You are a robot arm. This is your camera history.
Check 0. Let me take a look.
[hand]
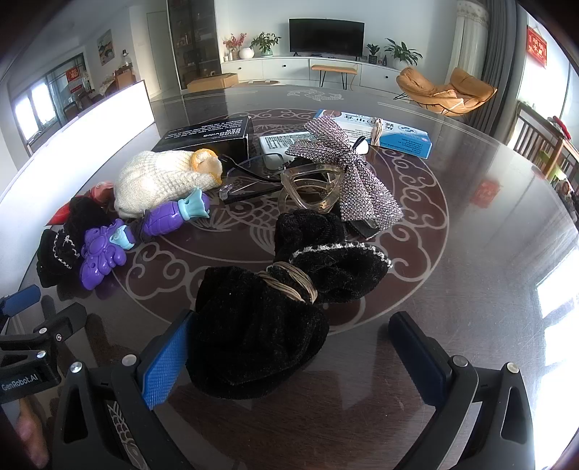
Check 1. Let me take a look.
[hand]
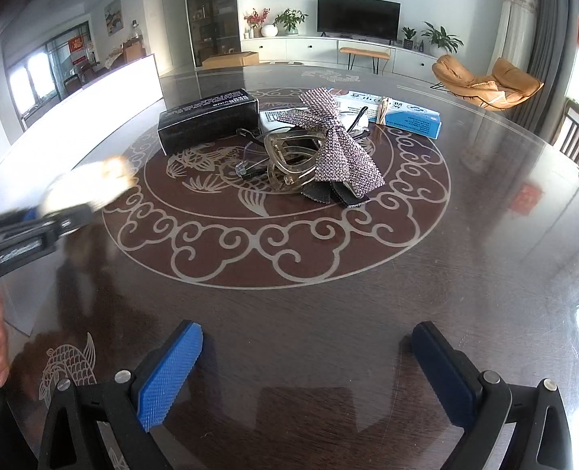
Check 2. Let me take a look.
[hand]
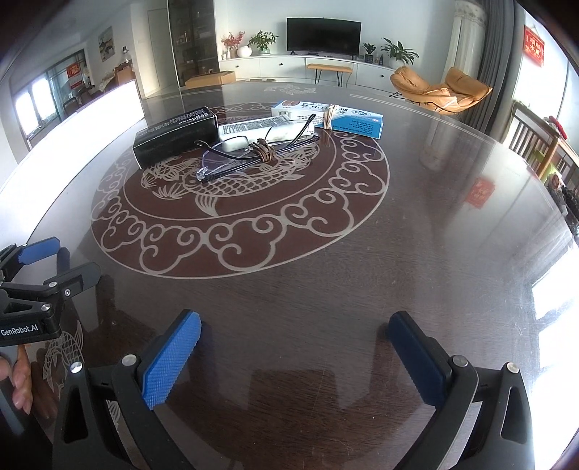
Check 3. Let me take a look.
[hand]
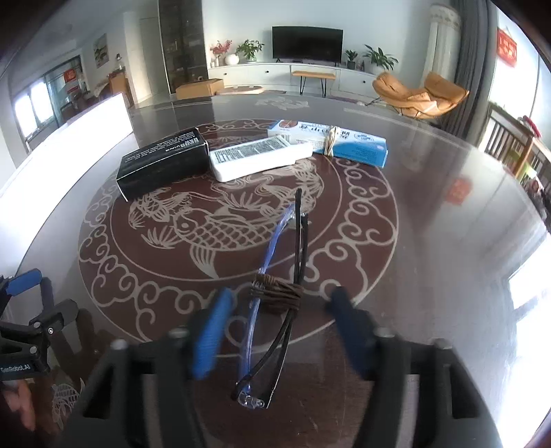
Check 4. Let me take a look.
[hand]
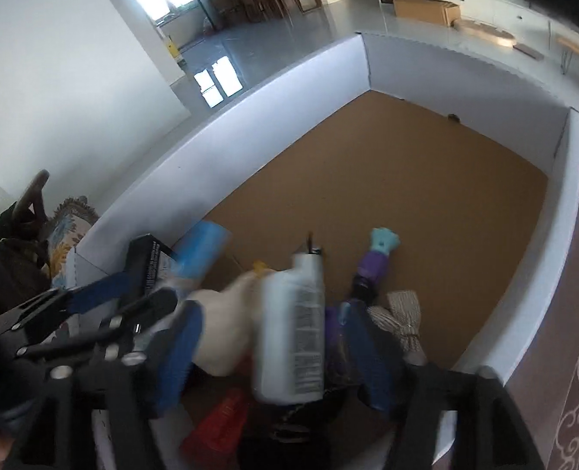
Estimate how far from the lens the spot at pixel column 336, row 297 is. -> 20.9 cm
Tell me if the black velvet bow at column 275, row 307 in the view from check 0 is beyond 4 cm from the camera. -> yep
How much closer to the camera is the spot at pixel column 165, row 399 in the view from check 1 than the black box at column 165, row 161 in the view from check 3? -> 11.9 cm
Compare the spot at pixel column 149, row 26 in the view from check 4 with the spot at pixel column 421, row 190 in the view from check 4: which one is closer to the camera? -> the spot at pixel column 421, row 190 in the view from check 4
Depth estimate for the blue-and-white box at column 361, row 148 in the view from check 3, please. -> 22.1 cm
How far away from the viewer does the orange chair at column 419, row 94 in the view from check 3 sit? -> 113.3 cm
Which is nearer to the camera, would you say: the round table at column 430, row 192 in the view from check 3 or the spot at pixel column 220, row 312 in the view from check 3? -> the spot at pixel column 220, row 312 in the view from check 3
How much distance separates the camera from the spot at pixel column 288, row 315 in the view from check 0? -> 8.7 cm
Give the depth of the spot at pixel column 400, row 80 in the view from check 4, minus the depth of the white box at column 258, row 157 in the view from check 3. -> 10.5 cm
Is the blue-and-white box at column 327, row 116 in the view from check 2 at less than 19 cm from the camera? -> nope
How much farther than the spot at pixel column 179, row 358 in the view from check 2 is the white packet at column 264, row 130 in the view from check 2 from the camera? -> 14.2 cm
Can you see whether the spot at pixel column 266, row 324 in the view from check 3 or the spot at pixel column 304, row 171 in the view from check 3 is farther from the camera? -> the spot at pixel column 304, row 171 in the view from check 3
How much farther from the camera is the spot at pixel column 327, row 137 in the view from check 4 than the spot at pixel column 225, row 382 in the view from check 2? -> 21.7 cm
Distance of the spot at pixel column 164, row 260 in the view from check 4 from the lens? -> 24.2 cm
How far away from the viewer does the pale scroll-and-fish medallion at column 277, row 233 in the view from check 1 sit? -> 15.9 cm
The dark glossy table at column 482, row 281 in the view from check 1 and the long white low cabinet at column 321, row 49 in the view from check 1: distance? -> 290.7 cm
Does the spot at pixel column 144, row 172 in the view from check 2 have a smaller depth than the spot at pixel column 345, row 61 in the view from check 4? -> yep
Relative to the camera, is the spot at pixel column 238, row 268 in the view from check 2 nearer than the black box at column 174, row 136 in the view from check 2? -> yep
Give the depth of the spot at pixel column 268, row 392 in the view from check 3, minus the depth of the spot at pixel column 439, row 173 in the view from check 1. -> -10.6 cm
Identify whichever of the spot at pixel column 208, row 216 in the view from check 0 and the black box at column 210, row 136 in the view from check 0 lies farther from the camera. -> the black box at column 210, row 136 in the view from check 0
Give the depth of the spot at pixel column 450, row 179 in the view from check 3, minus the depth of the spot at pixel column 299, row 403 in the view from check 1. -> 13.8 cm
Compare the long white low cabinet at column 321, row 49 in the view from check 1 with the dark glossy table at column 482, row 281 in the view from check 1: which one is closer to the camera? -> the dark glossy table
